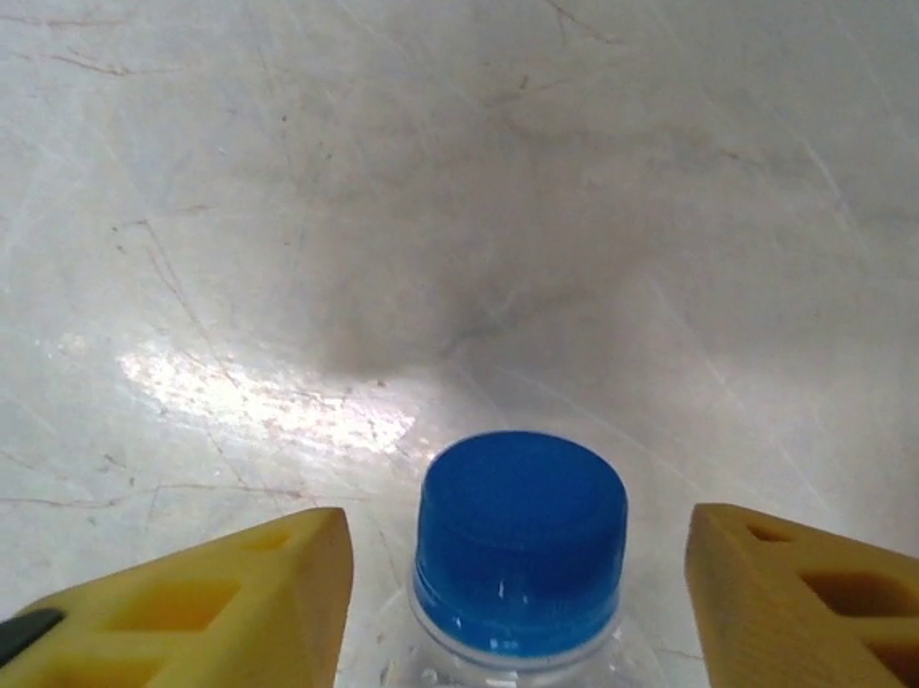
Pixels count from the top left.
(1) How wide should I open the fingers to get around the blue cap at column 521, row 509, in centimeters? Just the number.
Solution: 2.5
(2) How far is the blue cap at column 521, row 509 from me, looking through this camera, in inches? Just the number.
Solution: 2.9
